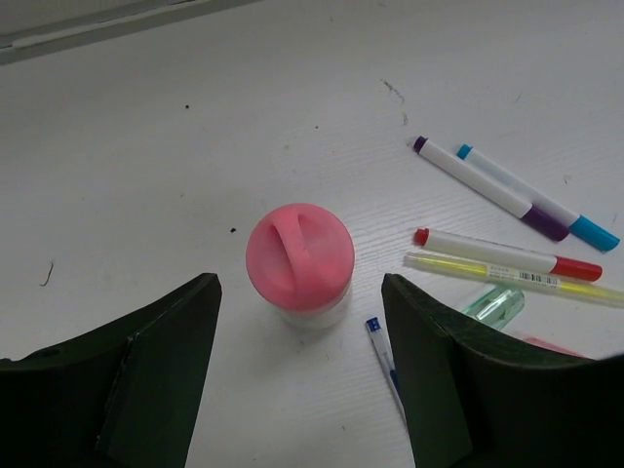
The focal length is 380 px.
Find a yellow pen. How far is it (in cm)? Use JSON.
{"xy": [436, 263], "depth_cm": 26.0}
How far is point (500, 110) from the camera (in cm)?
29.5
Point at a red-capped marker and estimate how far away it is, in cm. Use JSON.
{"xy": [436, 241], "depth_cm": 26.2}
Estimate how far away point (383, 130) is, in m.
0.293
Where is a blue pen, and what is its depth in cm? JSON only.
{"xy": [380, 341], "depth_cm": 24.9}
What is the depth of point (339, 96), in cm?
30.3
